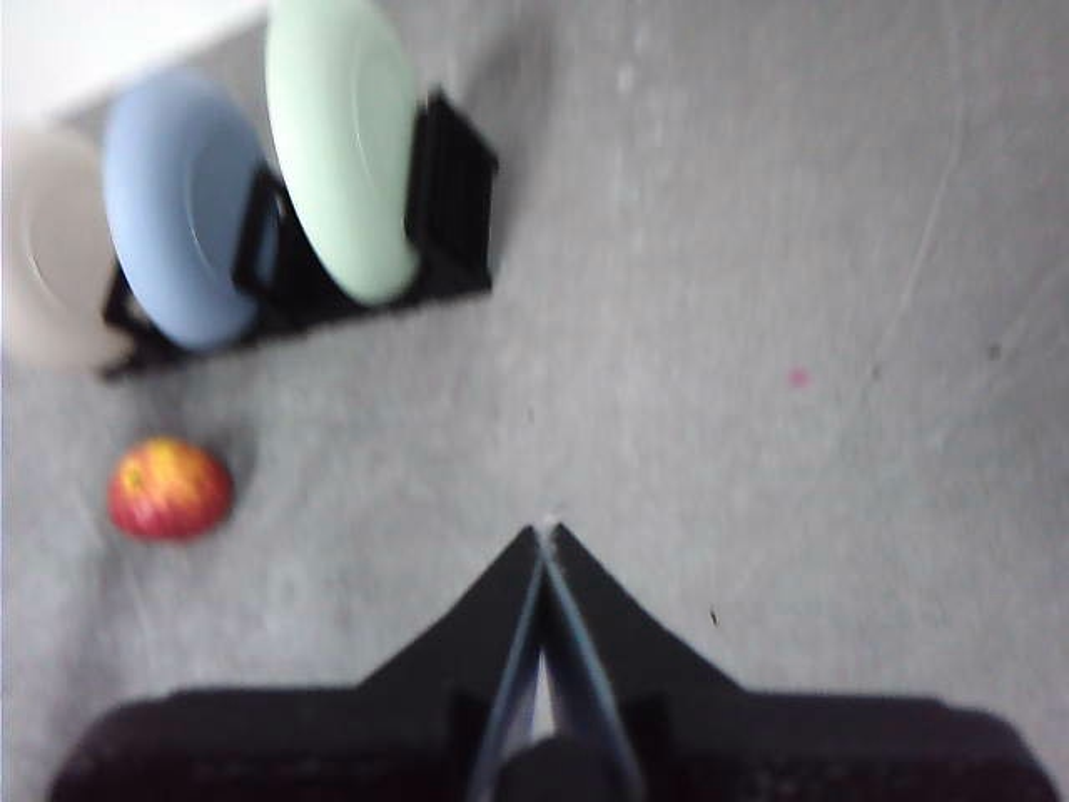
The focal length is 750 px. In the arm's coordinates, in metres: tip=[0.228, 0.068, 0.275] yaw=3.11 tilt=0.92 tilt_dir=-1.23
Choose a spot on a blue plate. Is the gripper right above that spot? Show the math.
Blue plate: pixel (181, 208)
Going straight down, the gripper lands at: (791, 689)
Offset right in the picture ~ -0.303 m
Offset up in the picture ~ 0.275 m
Picture right, in the arm's axes = (cos(yaw), sin(yaw)) = (cos(3.11), sin(3.11)) = (-1.000, 0.032)
Picture up, in the arm's axes = (-sin(yaw), cos(yaw)) = (-0.032, -1.000)
Move = offset right * picture right + offset up * picture up = -0.303 * (-1.000, 0.032) + 0.275 * (-0.032, -1.000) = (0.294, -0.285) m
New position = tip + move = (0.228, 0.068) + (0.294, -0.285) = (0.522, -0.217) m
Distance to move = sqrt(0.294**2 + (-0.285)**2) = 0.409 m
Lined up (within 0.02 m)? 0.409 >= 0.02, so no
